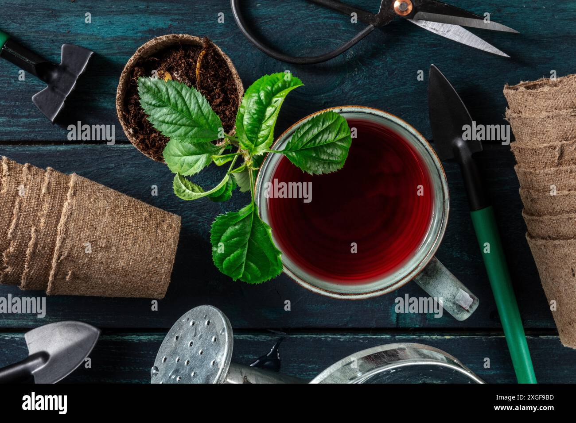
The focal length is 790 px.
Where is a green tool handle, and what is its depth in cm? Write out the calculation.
Location: (503, 292)
Opposite edges: (481, 209), (527, 382)
Apparent span = sqrt((527 - 481)^2 + (382 - 209)^2) = 179 px
True span: about 9.2 cm
Depth = focal length * true span / apparent span = 790 * 9.2 / 179 = 40.6 cm
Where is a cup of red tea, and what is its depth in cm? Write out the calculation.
Location: (364, 214)
Opposite edges: (270, 154), (477, 299)
Apparent span = sqrt((477 - 270)^2 + (299 - 154)^2) = 253 px
True span: about 11.7 cm
Depth = focal length * true span / apparent span = 790 * 11.7 / 253 = 36.5 cm
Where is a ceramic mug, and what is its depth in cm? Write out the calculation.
Location: (418, 259)
Opposite edges: (297, 123), (464, 318)
Apparent span = sqrt((464 - 297)^2 + (318 - 123)^2) = 257 px
True span: about 11.7 cm
Depth = focal length * true span / apparent span = 790 * 11.7 / 257 = 36.0 cm
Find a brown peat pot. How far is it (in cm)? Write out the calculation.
Location: (179, 70)
Opposite edges: (118, 114), (228, 58)
Apparent span = sqrt((228 - 118)^2 + (114 - 58)^2) = 123 px
True span: about 6.4 cm
Depth = focal length * true span / apparent span = 790 * 6.4 / 123 = 41.1 cm
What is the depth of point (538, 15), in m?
0.415
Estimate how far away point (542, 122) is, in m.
0.376
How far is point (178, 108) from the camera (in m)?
0.341
